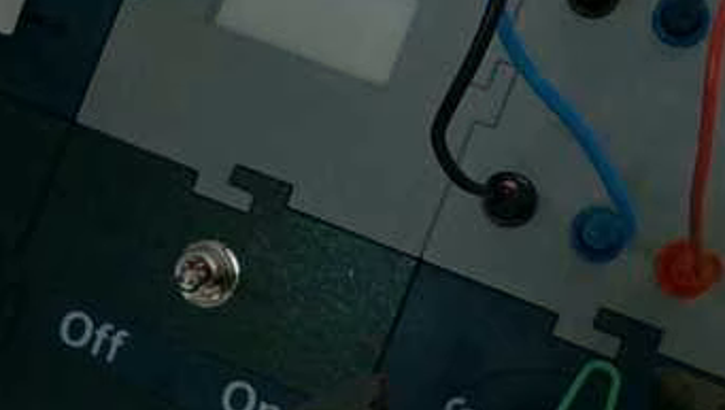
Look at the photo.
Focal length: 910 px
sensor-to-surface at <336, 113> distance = 23.4 centimetres.
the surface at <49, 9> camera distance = 25.3 centimetres.
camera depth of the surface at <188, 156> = 24.1 centimetres.
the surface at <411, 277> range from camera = 22.5 centimetres.
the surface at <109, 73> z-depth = 24.8 centimetres.
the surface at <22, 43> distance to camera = 25.4 centimetres.
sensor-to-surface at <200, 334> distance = 23.6 centimetres.
